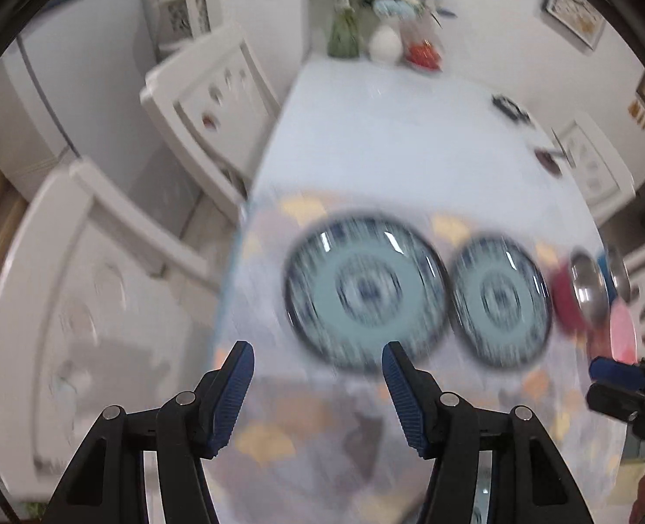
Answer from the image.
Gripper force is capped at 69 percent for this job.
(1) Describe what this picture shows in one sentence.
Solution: Black gripper fingers with blue pads are over a table with patterned teal plates, some bowls and a patterned covering, with white chairs around it.
(2) From where this photo was taken, how far away is the spot at pixel 246,85?
Solution: 46 cm
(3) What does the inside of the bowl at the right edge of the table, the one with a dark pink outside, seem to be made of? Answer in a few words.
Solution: Shiny metal, probably steel
(4) Depth reading at the spot at pixel 311,89?
Solution: 52 cm
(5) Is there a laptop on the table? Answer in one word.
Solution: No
(6) What distance separates the larger-looking plate at 364,292 from the camera?
Solution: 29 cm
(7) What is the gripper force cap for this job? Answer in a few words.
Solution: 69 percent
